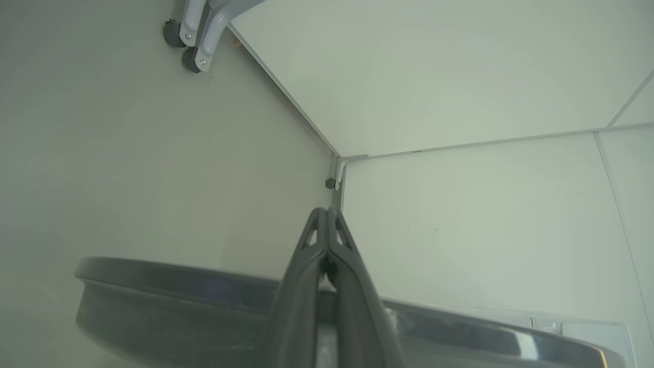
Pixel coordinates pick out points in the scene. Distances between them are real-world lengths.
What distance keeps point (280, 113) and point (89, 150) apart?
641 mm

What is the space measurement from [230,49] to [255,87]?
5.47 inches

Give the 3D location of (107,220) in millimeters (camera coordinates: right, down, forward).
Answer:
(-422, 79, 459)

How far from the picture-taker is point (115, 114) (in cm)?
49.0

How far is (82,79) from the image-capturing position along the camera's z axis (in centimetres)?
44.2

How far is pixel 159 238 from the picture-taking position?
54.1cm

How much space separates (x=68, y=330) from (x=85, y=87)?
1.424 feet

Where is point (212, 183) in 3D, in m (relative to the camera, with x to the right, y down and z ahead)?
(-0.319, 0.013, 0.682)

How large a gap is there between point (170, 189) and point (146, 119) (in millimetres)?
166

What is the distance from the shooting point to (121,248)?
1.561 feet

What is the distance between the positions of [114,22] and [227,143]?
36.7cm

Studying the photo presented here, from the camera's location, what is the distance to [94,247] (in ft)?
1.429

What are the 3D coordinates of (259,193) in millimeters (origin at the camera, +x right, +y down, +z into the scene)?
(-231, 50, 846)

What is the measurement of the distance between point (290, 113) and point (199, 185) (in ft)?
1.775

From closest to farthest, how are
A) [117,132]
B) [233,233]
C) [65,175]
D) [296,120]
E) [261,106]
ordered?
[65,175]
[117,132]
[233,233]
[261,106]
[296,120]

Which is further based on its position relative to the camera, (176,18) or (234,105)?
(234,105)

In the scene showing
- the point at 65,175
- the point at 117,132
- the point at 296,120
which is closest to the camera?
the point at 65,175

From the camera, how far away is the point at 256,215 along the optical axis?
32.34 inches

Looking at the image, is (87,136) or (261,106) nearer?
(87,136)

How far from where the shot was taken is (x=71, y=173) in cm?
41.8

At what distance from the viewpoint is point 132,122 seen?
0.516 meters

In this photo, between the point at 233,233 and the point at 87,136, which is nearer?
the point at 87,136

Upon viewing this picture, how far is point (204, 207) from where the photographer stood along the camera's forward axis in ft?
2.138
